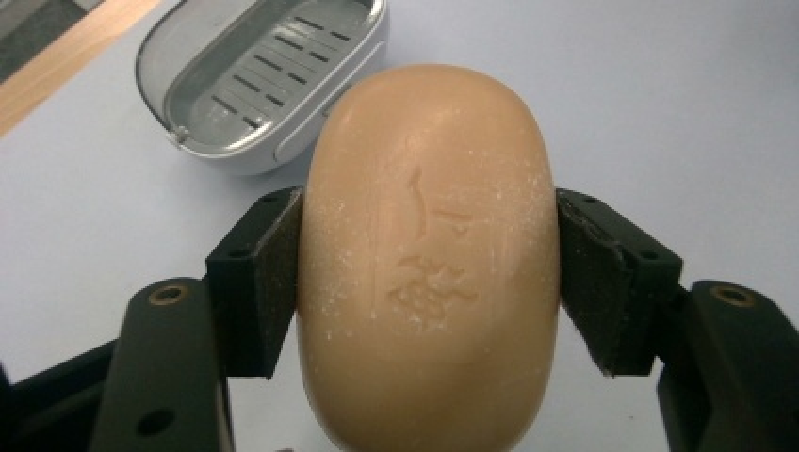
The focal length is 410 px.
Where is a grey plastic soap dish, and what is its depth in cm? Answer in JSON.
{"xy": [247, 63], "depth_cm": 22.8}
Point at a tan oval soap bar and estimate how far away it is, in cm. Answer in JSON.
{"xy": [430, 268], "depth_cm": 8.2}
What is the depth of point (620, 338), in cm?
7.6
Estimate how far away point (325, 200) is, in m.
0.092
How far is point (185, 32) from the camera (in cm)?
20.5
